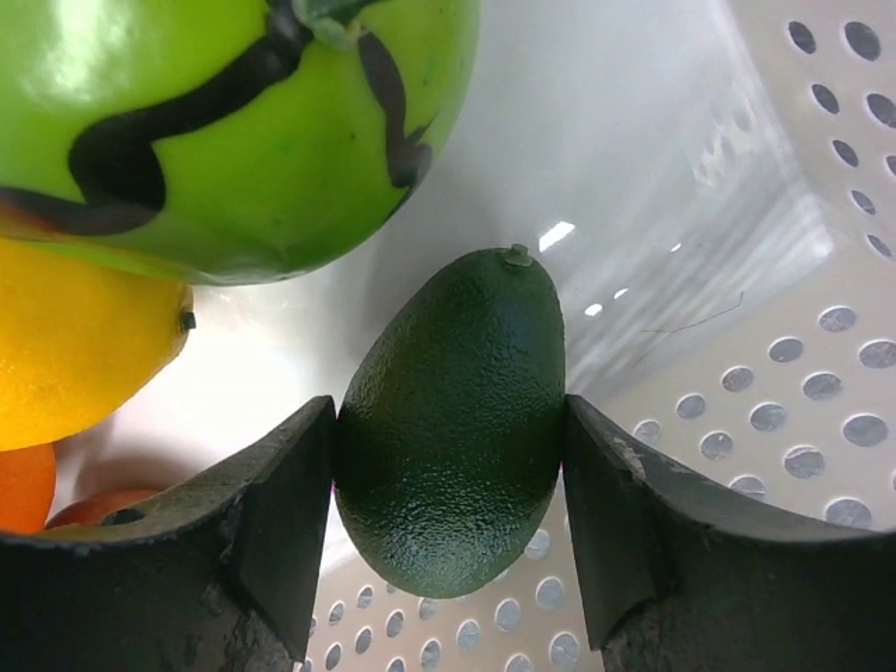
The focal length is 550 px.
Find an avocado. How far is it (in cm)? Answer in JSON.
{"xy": [455, 352], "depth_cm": 12.2}
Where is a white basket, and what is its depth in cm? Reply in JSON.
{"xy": [784, 422], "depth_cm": 13.9}
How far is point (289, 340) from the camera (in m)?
0.161
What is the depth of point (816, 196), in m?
0.145
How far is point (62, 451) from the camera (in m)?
0.177
